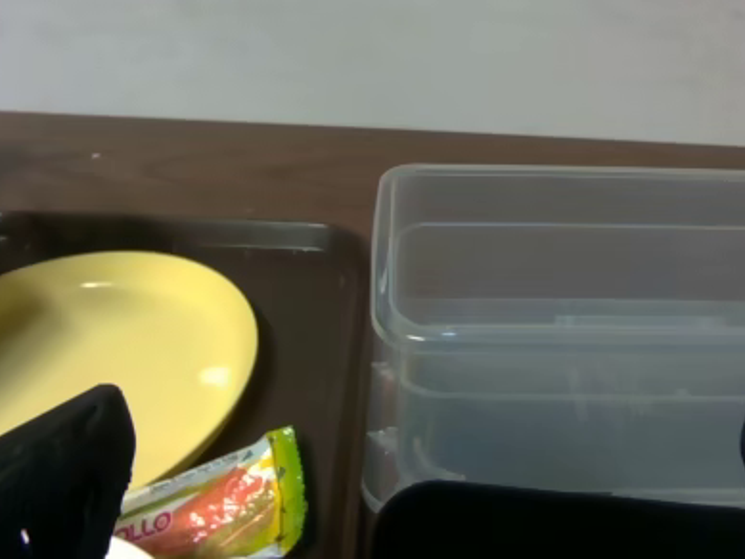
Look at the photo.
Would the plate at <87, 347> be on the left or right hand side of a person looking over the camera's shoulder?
left
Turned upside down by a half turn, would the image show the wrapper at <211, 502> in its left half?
no
